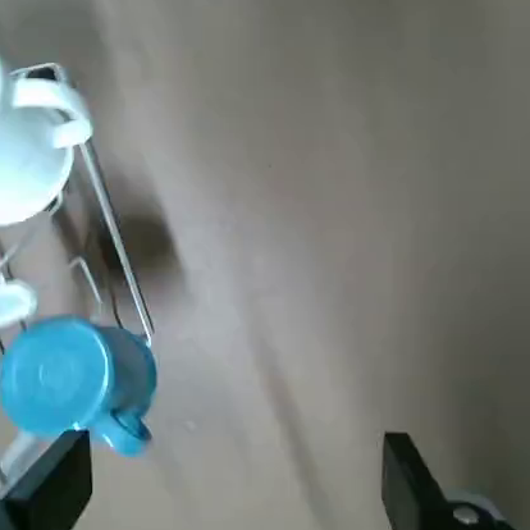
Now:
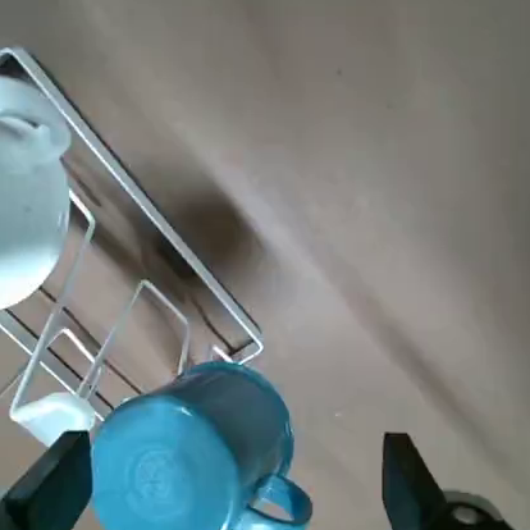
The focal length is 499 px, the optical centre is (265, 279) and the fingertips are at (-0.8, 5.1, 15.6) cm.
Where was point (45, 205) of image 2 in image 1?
[53, 170]
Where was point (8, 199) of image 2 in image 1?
[34, 156]
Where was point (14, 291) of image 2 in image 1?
[8, 213]
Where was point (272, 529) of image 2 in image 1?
[122, 436]
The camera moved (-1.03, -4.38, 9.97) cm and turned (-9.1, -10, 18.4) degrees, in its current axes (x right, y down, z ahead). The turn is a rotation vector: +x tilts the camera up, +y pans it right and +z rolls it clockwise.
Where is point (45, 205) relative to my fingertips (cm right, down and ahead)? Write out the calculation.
Same point in image 1: (53, 170)
Lens distortion: small
Without the rotation = (53, 170) rotated by (9.1, 10, -18.4) degrees = (108, 153)
Parallax in x = 108 - 45 = 63 px
Pixels from centre = 108 - 265 = -157 px
Depth = (focal length × move right - pixels from centre × move ahead) / parallax = (499 × (-1.03) - (-157) × 9.97) / 63 = (-513.97 - (-1565.29)) / 63 = 1051.32 / 63 = 16.7 cm
Right of the camera = (x - centre x) × depth / focal length = (45 - 265) × 16.7 / 499 = -7.4 cm
Down from the camera = (y - centre y) × depth / focal length = (205 - 279) × 16.7 / 499 = -2.5 cm
From the fingertips = (right, down, depth) - fingertips = (-7.4, -2.5, 16.7) - (-0.8, 5.1, 15.6) = (-6.6, -7.6, 1.1) cm
Would closing now pinch that exact spot? no
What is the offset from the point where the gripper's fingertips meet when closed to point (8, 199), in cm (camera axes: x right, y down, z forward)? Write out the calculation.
Same point in image 1: (34, 156)
Lens distortion: small
Without the rotation = (34, 156) rotated by (9.1, 10, -18.4) degrees = (87, 146)
Parallax in x = 87 - 8 = 79 px
Pixels from centre = 87 - 265 = -178 px
Depth = (focal length × move right - pixels from centre × move ahead) / parallax = (499 × (-1.03) - (-178) × 9.97) / 79 = (-513.97 - (-1774.66)) / 79 = 1260.69 / 79 = 16.0 cm
Right of the camera = (x - centre x) × depth / focal length = (8 - 265) × 16.0 / 499 = -8.2 cm
Down from the camera = (y - centre y) × depth / focal length = (199 - 279) × 16.0 / 499 = -2.6 cm
From the fingertips = (right, down, depth) - fingertips = (-8.2, -2.6, 16.0) - (-0.8, 5.1, 15.6) = (-7.4, -7.7, 0.4) cm
Would closing now pinch that exact spot? no
